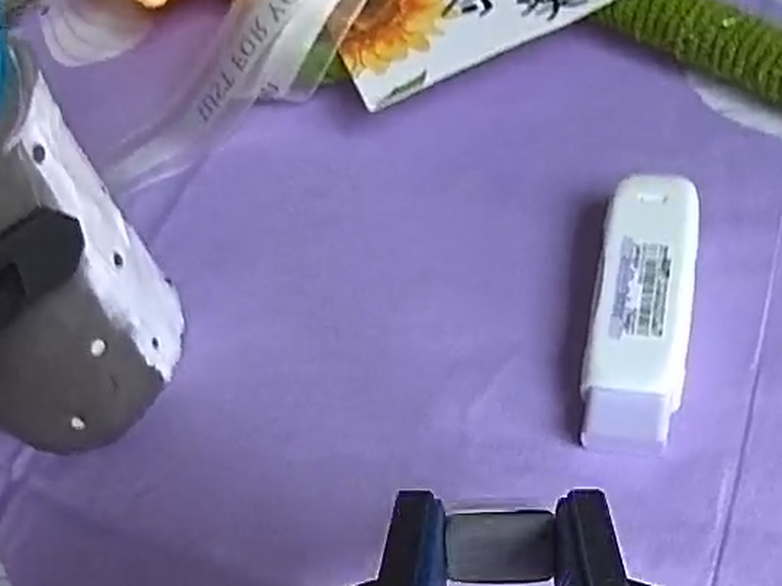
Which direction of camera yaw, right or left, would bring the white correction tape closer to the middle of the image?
right
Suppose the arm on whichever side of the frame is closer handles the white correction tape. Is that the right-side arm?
yes
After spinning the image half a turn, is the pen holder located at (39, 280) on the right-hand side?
yes
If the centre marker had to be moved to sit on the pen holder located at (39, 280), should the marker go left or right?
left
